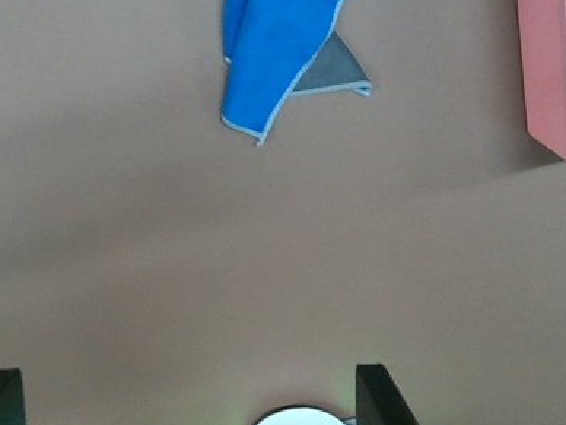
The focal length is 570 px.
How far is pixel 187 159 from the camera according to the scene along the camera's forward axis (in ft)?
1.966

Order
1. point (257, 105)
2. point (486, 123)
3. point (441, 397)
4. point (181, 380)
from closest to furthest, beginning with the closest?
1. point (257, 105)
2. point (486, 123)
3. point (181, 380)
4. point (441, 397)

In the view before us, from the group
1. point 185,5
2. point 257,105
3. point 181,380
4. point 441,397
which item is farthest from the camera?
point 441,397

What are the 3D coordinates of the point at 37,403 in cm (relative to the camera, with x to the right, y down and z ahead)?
(-30.8, 23.9, 69.7)

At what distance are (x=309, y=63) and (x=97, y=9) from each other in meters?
0.220

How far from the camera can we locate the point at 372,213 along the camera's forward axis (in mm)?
647

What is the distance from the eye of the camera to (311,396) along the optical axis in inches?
28.89

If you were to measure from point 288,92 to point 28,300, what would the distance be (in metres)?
0.382

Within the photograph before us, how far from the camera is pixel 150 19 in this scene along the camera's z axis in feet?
1.774

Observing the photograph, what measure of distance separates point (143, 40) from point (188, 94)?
2.79 inches

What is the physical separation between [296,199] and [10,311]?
0.360 meters

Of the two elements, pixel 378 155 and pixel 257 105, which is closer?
pixel 257 105

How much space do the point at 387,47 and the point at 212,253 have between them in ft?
0.960

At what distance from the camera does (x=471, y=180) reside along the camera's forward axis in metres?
0.644

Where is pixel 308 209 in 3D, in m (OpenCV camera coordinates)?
(0.027, -0.004, 0.636)

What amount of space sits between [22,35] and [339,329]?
1.588 ft

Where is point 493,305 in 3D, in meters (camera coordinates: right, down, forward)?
(0.250, 0.110, 0.710)

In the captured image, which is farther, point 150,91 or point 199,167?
point 199,167

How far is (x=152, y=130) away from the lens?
0.583 metres

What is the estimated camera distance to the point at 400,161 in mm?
626

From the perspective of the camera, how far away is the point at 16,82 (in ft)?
1.795

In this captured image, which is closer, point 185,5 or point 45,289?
point 185,5

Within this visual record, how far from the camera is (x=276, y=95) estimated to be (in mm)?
578
